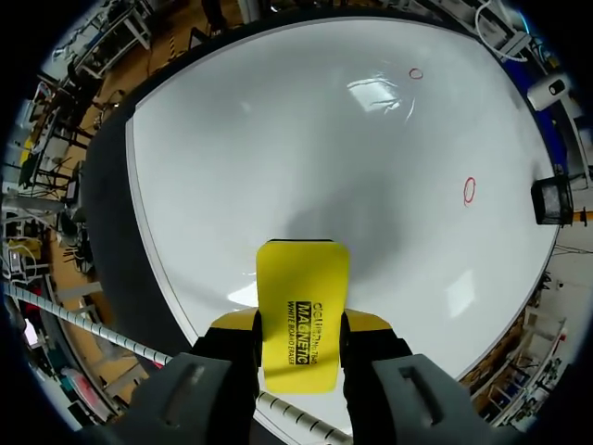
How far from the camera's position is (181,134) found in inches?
6.51

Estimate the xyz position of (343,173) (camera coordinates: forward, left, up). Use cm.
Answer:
(16.0, -3.6, 4.5)

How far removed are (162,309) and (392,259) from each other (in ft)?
0.797

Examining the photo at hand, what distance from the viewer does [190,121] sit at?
16.6cm

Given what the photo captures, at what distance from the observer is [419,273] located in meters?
0.157

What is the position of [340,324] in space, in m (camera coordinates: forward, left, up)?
(0.091, -0.020, -0.050)

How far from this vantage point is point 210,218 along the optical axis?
0.162 m

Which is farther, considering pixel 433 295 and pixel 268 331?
pixel 433 295

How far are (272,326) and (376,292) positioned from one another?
0.345 feet

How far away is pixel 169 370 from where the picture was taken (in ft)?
0.133

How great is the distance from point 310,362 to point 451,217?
18.4cm

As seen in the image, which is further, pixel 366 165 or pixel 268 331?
pixel 366 165

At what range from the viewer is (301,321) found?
9.1 centimetres

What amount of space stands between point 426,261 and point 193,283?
8.81 inches

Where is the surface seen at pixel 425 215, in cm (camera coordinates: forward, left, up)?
(15.8, -11.8, 1.1)

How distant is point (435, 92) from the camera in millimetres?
160

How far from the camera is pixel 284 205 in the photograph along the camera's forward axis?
0.161m

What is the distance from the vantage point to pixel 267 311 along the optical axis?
3.61 inches

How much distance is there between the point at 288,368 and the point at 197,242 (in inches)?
5.17

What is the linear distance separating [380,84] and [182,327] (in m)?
0.342

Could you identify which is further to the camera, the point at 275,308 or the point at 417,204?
the point at 417,204
